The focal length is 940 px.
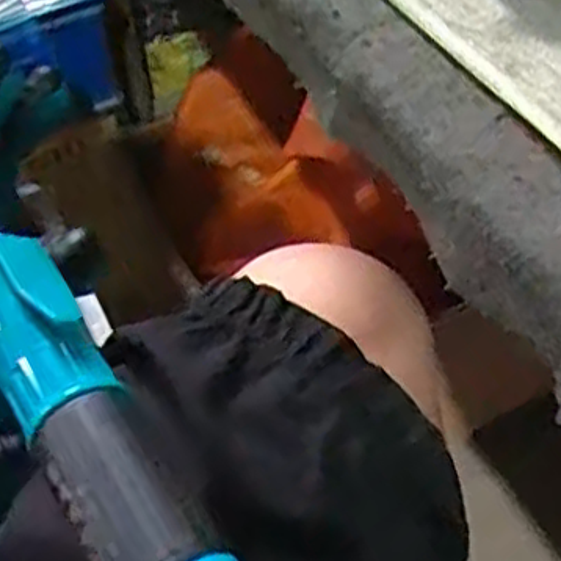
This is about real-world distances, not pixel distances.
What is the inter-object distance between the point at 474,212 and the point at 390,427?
0.343 ft

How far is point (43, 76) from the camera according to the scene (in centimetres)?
71.2

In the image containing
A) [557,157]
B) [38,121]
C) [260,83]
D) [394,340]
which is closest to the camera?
[557,157]

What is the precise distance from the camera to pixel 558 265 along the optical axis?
1.000 ft

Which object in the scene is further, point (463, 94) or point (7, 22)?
point (7, 22)

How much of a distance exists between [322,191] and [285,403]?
376mm

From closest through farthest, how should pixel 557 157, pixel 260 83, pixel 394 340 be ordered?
pixel 557 157, pixel 394 340, pixel 260 83

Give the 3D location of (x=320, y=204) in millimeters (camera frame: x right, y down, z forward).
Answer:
(32, -61, 749)

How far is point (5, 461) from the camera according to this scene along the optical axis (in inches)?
22.08

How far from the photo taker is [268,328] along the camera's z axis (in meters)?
0.408

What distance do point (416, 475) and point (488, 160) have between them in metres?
0.138

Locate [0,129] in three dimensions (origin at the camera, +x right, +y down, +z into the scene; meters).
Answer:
(-0.208, -0.112, 0.689)

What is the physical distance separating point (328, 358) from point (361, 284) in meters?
0.046

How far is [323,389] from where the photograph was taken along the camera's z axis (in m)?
0.392

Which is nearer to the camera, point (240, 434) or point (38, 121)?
point (240, 434)

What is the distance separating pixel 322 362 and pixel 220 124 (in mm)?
503

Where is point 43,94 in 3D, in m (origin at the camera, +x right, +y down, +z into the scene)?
(-0.184, -0.144, 0.718)

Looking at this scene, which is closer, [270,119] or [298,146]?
[298,146]

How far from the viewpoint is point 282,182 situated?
0.745m

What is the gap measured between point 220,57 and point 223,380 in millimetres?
509

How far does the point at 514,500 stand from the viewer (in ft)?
2.505

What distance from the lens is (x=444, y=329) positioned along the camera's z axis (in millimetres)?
764

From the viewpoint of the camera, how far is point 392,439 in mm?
388
